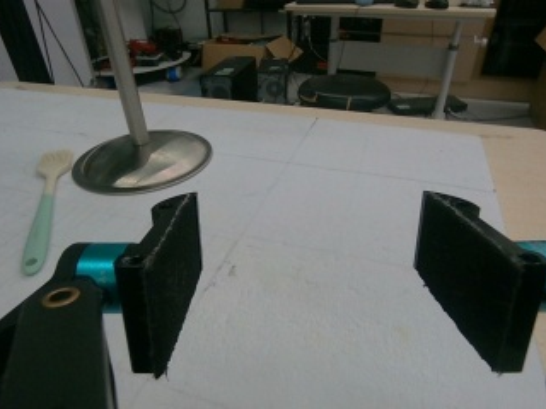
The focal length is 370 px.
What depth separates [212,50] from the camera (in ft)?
8.991

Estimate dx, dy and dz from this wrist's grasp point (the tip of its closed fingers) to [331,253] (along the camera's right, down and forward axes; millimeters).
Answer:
(35, 30, 162)

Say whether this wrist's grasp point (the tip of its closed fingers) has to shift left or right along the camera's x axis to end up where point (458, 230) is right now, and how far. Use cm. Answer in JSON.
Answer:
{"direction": "right", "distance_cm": 3.3}

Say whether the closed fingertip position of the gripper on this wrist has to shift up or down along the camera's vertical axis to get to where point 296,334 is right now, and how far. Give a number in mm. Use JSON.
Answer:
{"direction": "down", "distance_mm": 70}

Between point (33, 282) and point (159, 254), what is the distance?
23.8cm

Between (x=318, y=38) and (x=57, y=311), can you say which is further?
(x=318, y=38)

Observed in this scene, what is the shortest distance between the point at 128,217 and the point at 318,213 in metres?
0.162

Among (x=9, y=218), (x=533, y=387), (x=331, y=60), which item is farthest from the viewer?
(x=331, y=60)

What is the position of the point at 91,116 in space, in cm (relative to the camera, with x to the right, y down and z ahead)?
(-25.8, -12.5, 52.3)

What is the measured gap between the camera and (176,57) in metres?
3.090

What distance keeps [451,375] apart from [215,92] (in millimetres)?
1769

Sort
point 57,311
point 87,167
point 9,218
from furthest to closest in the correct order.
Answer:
point 87,167 → point 9,218 → point 57,311

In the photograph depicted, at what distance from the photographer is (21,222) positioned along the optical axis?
1.036ft

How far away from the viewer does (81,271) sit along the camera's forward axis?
0.075 meters

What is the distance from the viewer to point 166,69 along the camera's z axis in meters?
2.942

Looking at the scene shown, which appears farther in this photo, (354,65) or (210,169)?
(354,65)

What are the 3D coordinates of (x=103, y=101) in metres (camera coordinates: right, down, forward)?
(-0.266, -0.162, 0.578)

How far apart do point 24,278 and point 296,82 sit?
95.61 inches

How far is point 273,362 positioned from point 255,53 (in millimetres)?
2645

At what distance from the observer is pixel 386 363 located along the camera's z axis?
0.200 m

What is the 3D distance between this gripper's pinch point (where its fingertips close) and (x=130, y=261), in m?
0.057

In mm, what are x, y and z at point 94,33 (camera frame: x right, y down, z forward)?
(-1412, -1359, 2907)

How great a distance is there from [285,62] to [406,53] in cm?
63.3

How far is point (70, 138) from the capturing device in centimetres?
46.1

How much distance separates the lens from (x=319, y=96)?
1.208 m

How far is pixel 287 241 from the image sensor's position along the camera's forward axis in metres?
0.287
